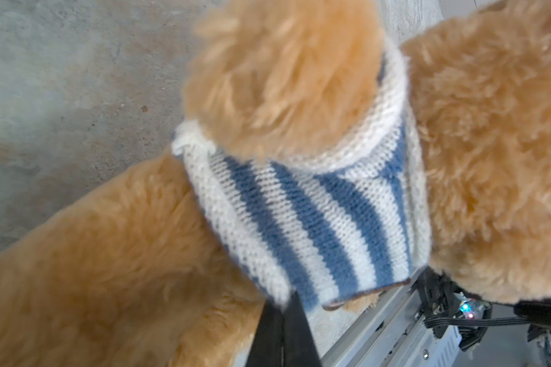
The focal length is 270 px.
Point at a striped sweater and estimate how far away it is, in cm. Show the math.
Pixel: (320, 222)
Edge pixels: (215, 232), (421, 151)
Apparent span = √((421 − 215)² + (232 − 151)²) = 221 px
Physical span ≈ 6.9 cm
Distance = focal length × physical span ÷ apparent span = 270 × 6.9 ÷ 221 = 8.4 cm
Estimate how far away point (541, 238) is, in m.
0.09
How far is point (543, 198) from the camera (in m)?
0.08
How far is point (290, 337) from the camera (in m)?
0.07
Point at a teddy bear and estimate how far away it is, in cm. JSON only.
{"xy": [543, 92], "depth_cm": 7.7}
